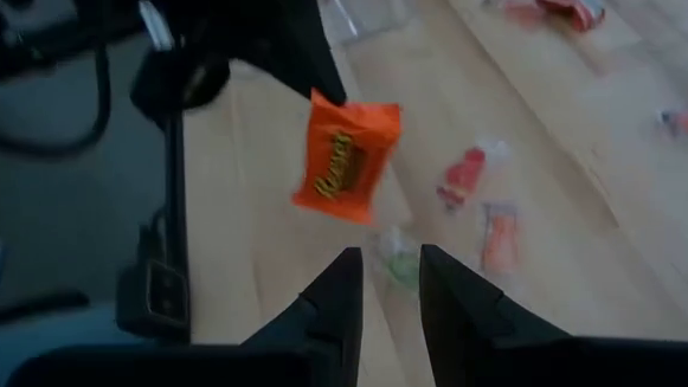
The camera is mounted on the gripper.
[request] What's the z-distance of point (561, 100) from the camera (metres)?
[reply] 0.349m
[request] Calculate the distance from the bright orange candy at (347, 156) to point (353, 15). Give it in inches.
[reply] 12.8in
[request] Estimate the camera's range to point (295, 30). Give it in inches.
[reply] 7.7in
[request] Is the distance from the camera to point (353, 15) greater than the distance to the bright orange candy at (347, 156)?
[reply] yes
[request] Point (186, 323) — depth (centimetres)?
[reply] 29.6cm
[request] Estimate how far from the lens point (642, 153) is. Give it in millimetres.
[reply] 307mm
